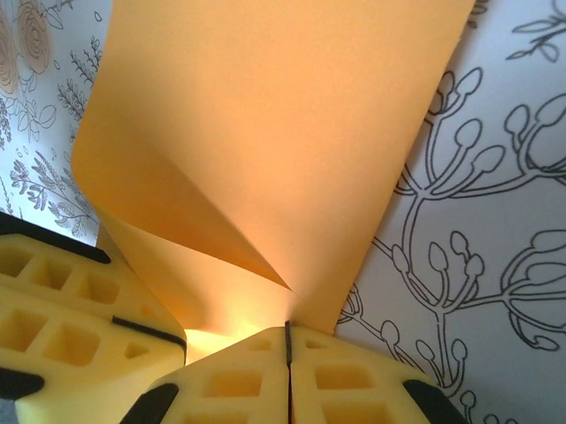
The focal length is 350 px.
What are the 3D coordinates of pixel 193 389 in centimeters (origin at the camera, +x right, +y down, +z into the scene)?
(-1.6, 3.2, 6.1)

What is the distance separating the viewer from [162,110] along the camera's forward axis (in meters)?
0.097

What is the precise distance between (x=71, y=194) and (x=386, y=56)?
0.150 meters

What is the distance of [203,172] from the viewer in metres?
0.095

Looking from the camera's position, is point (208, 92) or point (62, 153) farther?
point (62, 153)

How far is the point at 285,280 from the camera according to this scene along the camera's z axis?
0.088 meters

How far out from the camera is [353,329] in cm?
8.1

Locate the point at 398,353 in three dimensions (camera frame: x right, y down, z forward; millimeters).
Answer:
(25, 31, 75)

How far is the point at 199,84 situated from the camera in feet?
0.285

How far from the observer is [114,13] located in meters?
0.098

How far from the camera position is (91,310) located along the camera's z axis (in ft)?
0.297

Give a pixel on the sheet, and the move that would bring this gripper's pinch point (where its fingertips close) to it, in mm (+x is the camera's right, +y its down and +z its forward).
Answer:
(265, 132), offset (-6, -54, -14)

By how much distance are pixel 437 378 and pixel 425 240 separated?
30mm

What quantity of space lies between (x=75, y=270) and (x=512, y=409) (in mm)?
110

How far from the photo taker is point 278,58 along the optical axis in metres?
0.072

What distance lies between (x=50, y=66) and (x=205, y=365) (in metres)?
0.135

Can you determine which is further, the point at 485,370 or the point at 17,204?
the point at 17,204

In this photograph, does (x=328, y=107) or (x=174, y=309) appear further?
(x=174, y=309)
